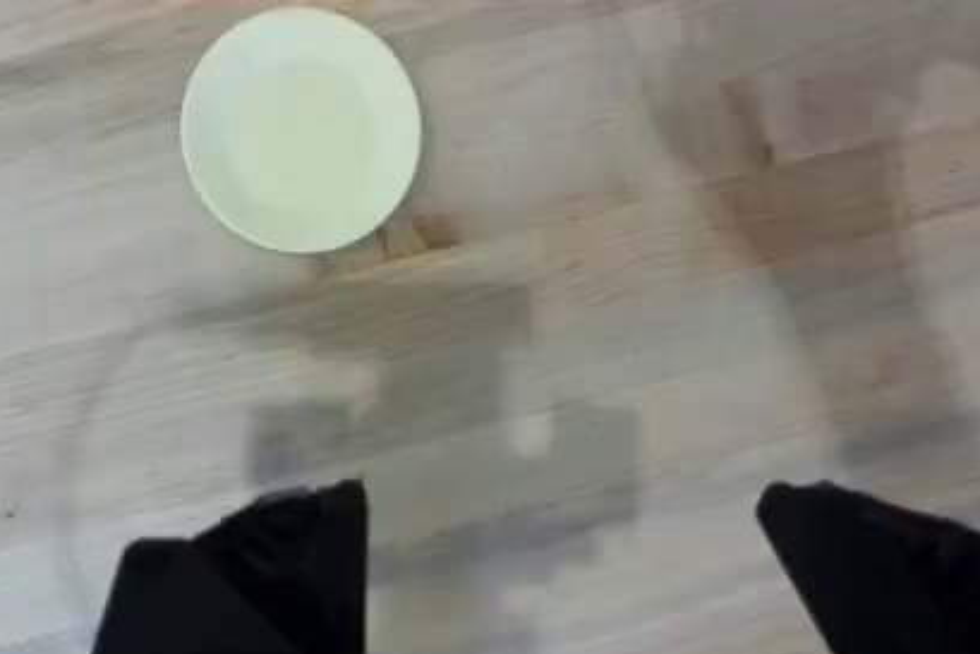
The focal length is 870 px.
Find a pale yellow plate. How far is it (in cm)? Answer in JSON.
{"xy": [303, 128], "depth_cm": 42.3}
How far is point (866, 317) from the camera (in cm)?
44.7
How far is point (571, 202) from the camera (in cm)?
43.5
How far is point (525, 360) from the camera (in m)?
0.441
